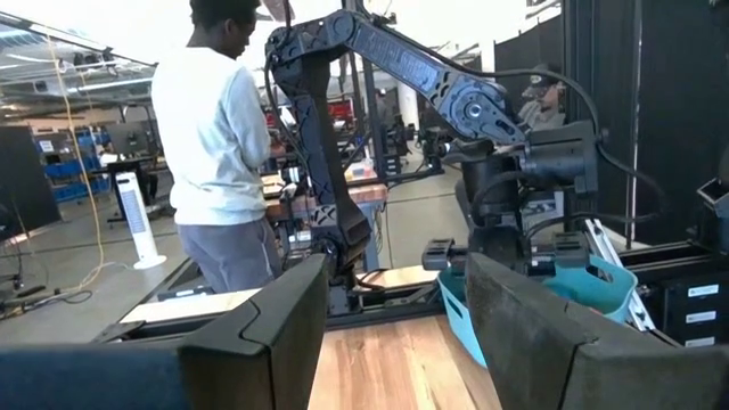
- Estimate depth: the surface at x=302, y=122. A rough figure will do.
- 0.49 meters
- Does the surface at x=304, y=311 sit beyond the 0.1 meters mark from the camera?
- no
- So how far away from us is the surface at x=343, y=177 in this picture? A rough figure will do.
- 0.52 meters
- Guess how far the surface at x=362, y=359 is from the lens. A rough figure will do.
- 0.46 meters
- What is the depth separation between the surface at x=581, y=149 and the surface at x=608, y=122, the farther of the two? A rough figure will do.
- 2.14 meters
